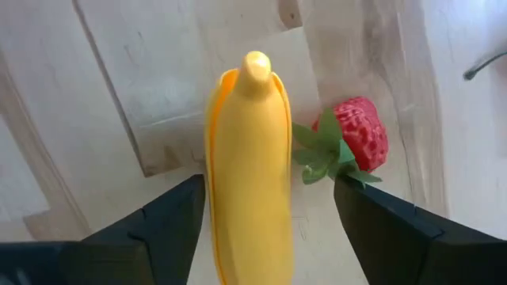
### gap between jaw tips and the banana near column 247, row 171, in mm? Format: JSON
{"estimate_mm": 27}

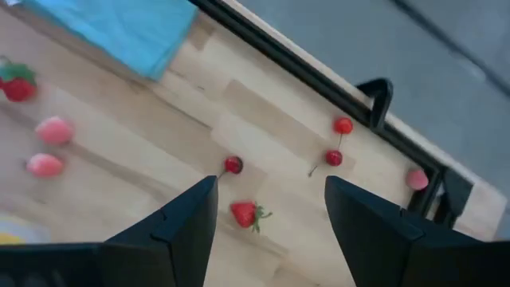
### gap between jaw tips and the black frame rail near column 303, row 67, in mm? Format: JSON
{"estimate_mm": 323}

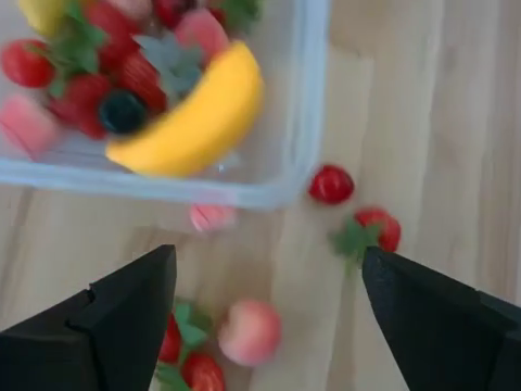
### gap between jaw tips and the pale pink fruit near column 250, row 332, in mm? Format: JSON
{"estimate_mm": 92}

